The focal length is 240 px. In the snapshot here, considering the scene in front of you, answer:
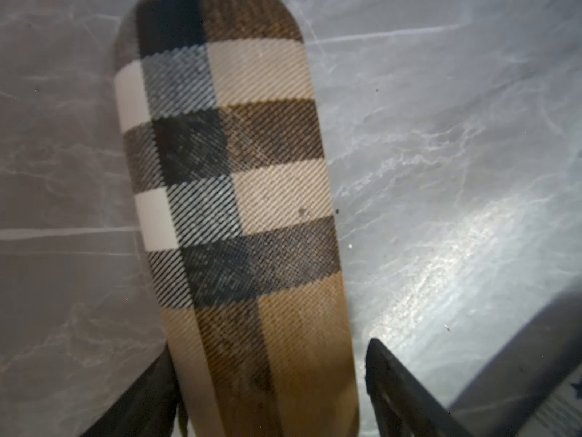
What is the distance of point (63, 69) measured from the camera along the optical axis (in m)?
0.098

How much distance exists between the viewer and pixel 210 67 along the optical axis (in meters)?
0.061

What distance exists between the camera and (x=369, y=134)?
0.330ft

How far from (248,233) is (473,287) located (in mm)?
99

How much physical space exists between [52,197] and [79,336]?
0.203ft

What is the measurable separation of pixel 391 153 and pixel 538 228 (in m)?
0.066

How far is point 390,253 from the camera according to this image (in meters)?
0.106

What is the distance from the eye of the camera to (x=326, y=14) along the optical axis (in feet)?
0.315

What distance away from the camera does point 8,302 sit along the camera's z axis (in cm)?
11.0

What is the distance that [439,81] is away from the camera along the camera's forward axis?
98mm

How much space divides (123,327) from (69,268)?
0.036 m

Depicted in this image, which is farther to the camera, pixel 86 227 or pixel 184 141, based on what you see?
pixel 86 227

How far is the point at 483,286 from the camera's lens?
107mm

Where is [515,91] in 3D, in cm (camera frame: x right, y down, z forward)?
(8.7, -4.6, 9.9)

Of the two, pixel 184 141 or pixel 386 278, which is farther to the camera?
pixel 386 278

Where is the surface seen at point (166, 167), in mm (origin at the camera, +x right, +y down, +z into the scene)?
(-33, -13, 63)

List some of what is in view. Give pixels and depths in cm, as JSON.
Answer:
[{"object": "brown-and-beige checked fabric eyeglass case", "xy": [238, 197], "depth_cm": 6.4}]
